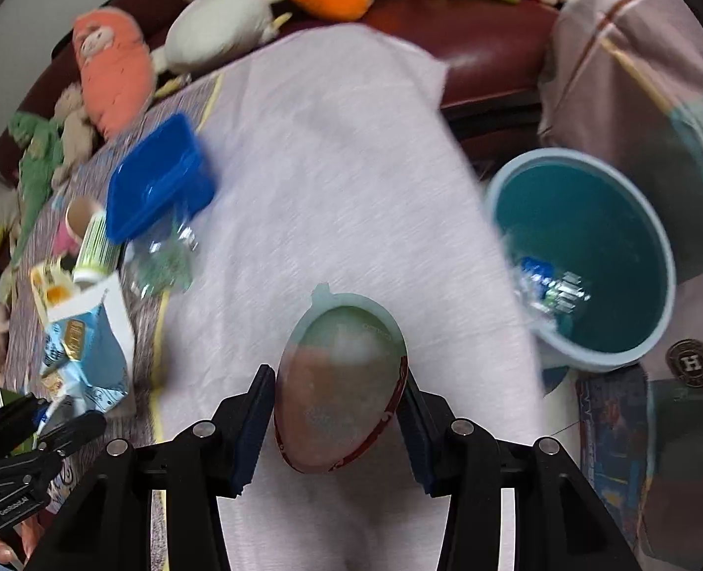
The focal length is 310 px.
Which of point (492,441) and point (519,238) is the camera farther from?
Point (519,238)
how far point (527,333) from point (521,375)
0.027m
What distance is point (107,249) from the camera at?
0.243m
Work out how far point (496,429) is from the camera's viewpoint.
0.139m
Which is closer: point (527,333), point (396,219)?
Point (527,333)
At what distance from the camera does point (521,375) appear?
0.148m
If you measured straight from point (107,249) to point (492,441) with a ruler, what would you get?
0.352m
